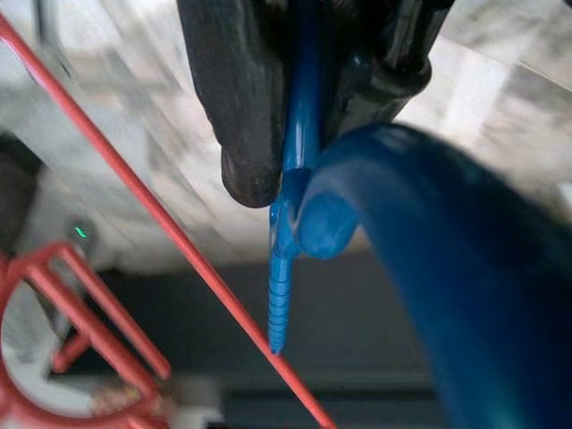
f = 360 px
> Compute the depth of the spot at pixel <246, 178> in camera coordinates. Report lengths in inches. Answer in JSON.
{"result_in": 3.1}
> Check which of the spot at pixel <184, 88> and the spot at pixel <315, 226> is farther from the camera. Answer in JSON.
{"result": "spot at pixel <184, 88>"}
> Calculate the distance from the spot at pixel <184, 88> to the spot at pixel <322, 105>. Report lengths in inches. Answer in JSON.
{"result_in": 34.8}
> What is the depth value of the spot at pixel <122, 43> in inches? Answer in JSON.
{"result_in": 31.1}
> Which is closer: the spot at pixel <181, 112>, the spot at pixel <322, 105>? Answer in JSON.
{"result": "spot at pixel <322, 105>"}
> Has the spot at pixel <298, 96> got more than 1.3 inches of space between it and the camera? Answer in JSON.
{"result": true}
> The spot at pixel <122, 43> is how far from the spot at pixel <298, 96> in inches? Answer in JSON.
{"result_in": 35.4}
